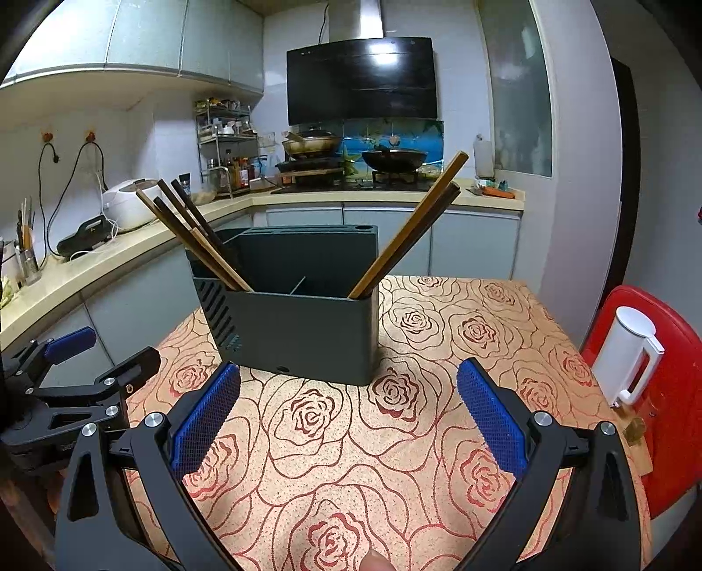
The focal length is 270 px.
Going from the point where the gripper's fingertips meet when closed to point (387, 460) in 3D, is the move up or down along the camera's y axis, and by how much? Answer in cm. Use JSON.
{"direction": "down", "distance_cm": 11.9}

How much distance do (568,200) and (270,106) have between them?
1.70 meters

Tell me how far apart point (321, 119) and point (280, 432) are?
1.54 metres

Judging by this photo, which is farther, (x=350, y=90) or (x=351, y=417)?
(x=350, y=90)

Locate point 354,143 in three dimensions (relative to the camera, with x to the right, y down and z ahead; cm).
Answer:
(3.6, -86.0, 145.1)

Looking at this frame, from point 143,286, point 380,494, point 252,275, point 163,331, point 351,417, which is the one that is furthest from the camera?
point 163,331

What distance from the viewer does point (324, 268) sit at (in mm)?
284

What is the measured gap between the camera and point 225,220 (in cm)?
100.7

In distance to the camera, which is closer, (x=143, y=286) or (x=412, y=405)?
(x=412, y=405)

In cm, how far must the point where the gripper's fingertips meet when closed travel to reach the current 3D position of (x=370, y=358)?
15.6

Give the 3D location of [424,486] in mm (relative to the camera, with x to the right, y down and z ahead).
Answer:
(65, 168, 178)

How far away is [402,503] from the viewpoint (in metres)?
0.17

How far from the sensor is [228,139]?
125.7cm

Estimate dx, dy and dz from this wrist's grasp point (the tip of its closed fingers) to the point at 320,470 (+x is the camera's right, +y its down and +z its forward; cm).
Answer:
(-2.6, 12.5, 7.1)

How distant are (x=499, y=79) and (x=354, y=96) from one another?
0.81m

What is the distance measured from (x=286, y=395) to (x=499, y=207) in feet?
3.38

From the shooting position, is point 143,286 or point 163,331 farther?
point 163,331

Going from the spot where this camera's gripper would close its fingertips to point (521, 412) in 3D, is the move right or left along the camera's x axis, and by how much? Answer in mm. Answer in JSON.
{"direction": "right", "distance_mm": 56}

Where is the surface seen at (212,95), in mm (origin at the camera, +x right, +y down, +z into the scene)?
(-767, -1086, 1089)

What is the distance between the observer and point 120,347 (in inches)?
21.58

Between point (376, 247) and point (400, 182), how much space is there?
3.627 feet

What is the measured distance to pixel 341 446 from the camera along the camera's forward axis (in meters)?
0.22

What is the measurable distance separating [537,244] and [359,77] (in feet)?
4.01

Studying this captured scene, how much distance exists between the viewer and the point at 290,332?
0.28 m

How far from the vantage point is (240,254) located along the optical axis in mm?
296

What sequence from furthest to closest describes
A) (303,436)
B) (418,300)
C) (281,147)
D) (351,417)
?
(281,147), (418,300), (351,417), (303,436)

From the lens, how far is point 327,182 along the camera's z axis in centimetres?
127.5
